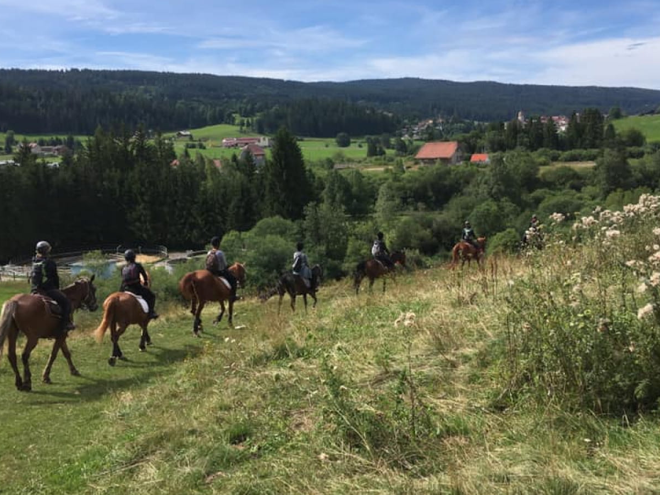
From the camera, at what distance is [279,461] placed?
5.31 meters

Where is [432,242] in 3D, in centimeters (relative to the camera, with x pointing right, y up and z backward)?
(1021, 46, -5710)

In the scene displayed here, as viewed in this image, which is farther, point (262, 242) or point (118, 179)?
point (118, 179)

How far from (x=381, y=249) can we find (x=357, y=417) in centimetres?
1513

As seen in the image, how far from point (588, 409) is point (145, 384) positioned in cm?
782

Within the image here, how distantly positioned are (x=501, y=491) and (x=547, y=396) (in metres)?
1.56

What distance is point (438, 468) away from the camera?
462 centimetres

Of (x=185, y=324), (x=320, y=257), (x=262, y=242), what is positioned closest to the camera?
(x=185, y=324)

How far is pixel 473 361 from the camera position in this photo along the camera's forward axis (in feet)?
21.0

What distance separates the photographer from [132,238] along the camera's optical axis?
237 ft

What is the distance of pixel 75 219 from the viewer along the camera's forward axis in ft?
233

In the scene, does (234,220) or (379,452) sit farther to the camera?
(234,220)

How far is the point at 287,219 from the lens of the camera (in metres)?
62.0

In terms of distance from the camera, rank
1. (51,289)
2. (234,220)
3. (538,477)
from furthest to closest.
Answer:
(234,220)
(51,289)
(538,477)

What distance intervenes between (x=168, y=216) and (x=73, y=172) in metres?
13.6

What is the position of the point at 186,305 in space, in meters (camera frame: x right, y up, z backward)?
(-5.54, -2.24, -22.40)

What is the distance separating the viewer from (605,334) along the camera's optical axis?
16.8 ft

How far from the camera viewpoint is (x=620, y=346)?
5.11 meters

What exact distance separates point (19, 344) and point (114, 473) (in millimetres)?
11066

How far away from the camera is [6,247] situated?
6375cm

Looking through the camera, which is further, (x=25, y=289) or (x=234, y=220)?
(x=234, y=220)

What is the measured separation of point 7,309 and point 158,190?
6259 centimetres

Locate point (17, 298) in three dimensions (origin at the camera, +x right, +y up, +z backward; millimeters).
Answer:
(-5678, -925, -10628)
